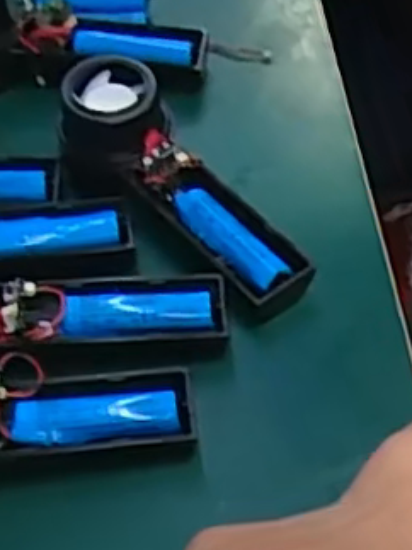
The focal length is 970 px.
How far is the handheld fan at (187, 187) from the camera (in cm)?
46.9
